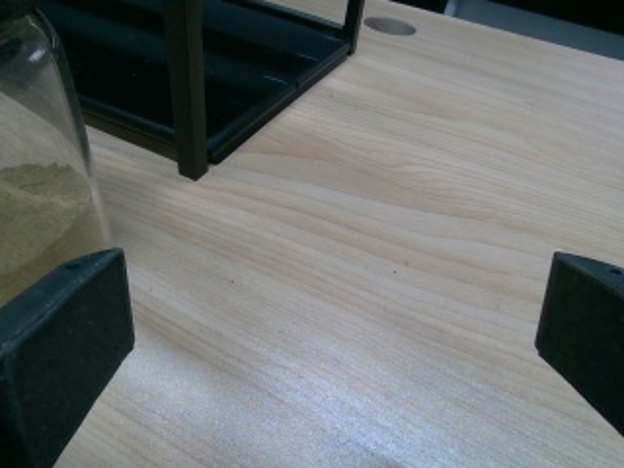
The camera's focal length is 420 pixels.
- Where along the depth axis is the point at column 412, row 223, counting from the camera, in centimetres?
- 13.3 centimeters
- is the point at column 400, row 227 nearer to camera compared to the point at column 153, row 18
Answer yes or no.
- yes
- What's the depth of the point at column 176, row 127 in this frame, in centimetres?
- 12.2 centimeters
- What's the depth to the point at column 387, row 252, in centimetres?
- 12.2 centimeters
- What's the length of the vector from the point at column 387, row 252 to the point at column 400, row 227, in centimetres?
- 1.3 centimeters
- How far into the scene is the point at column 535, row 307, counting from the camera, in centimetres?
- 11.5 centimeters
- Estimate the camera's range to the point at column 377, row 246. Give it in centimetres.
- 12.3 centimeters
